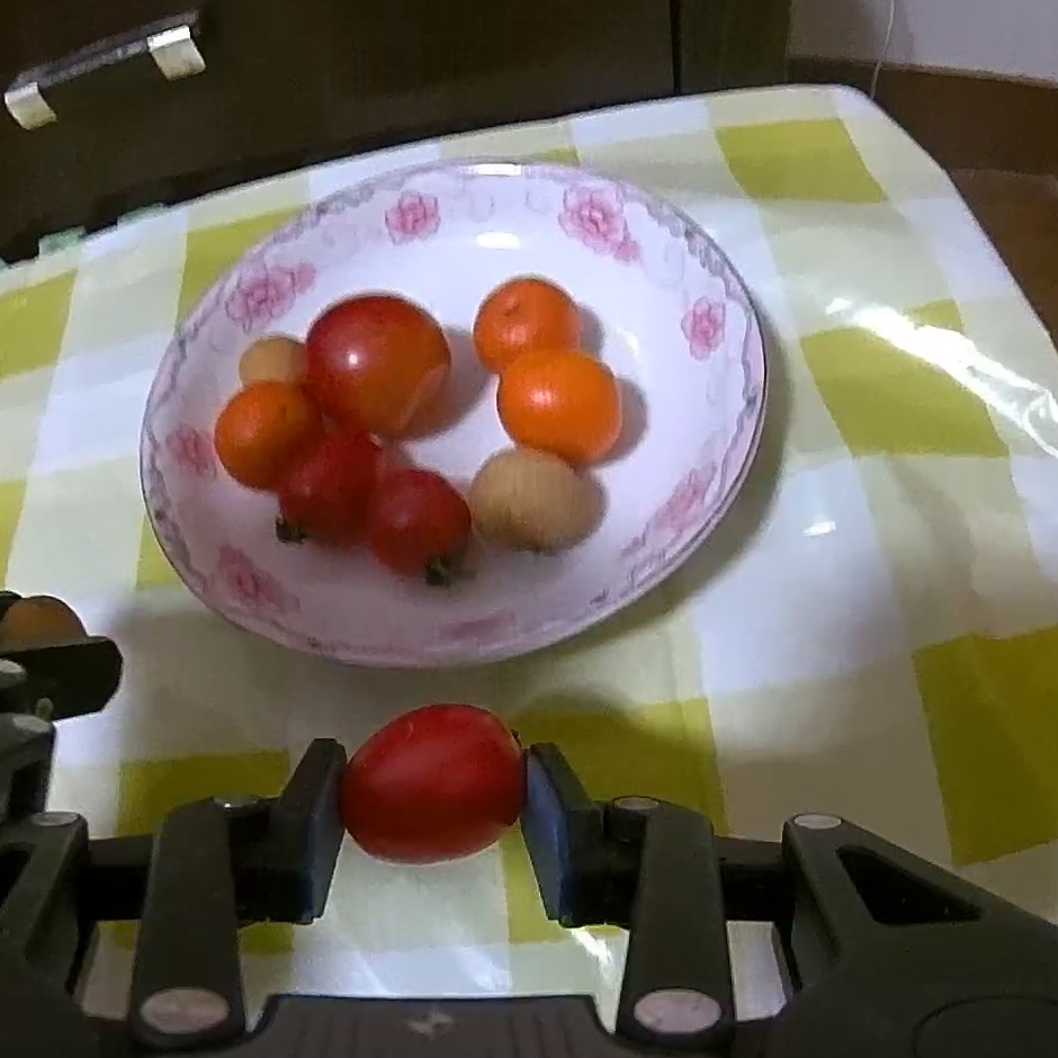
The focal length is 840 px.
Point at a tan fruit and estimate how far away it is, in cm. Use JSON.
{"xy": [531, 500], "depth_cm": 21.1}
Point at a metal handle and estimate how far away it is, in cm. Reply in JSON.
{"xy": [169, 42], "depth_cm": 26.7}
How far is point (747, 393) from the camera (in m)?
0.205
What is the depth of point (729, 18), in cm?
26.4
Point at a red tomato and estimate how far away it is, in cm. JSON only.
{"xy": [431, 789], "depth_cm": 13.2}
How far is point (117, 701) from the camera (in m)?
0.247
